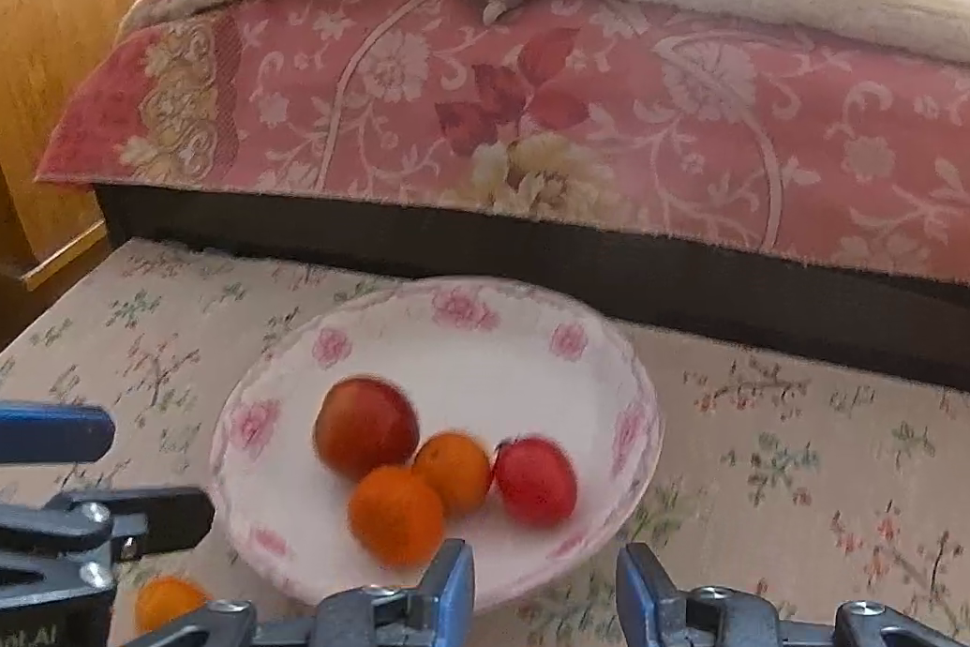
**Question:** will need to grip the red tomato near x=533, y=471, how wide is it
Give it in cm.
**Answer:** Just about 2.7 cm.

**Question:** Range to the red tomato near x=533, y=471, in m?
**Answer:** Depth: 0.250 m.

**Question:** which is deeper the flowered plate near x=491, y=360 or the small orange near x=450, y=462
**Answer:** The flowered plate is farther.

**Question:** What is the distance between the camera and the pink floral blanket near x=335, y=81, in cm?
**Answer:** I'd say 34.6 cm.

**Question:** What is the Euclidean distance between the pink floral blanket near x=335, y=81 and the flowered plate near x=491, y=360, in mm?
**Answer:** I'd say 182 mm.

